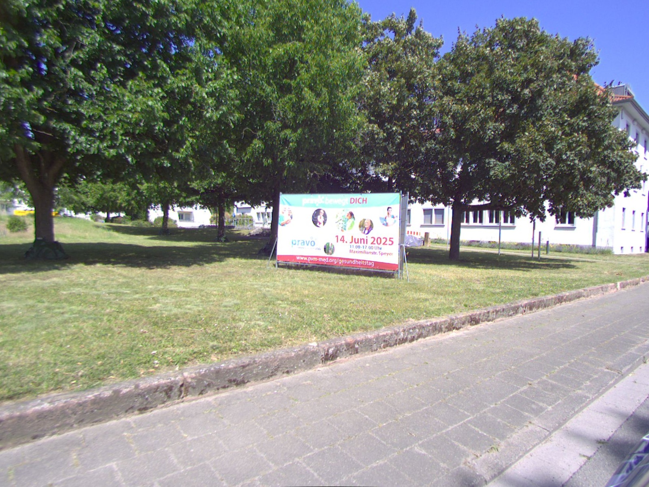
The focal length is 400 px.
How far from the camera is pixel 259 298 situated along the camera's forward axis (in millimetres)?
6277

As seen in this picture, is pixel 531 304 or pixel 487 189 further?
pixel 487 189

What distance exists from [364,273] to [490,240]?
90.5 feet

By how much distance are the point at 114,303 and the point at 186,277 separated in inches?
122

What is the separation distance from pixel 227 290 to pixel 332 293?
184 cm

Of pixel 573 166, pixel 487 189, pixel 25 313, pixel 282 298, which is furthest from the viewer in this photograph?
pixel 487 189

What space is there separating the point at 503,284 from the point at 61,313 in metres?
8.01

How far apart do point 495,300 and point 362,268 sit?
3817 millimetres

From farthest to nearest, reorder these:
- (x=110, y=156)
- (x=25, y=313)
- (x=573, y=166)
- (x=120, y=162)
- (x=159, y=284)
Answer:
(x=573, y=166)
(x=120, y=162)
(x=110, y=156)
(x=159, y=284)
(x=25, y=313)

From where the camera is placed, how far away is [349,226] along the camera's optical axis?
983 centimetres

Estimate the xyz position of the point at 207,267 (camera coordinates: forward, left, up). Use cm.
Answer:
(1080, 312, -61)

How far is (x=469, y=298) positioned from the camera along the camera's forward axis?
22.5 ft

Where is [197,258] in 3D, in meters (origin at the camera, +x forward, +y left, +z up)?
(12.92, 4.03, -0.47)

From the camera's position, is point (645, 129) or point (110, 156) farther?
point (645, 129)

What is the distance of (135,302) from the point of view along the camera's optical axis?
18.5 feet

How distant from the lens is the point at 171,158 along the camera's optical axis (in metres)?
10.1

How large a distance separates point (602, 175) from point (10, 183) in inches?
788

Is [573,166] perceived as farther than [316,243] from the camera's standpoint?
Yes

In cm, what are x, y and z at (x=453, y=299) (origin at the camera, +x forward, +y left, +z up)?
(673, -218, -91)

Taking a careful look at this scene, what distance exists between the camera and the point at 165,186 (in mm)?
28384

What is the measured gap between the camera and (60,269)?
31.2 feet

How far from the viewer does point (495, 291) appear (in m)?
7.60

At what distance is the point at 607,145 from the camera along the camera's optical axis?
13.8 metres
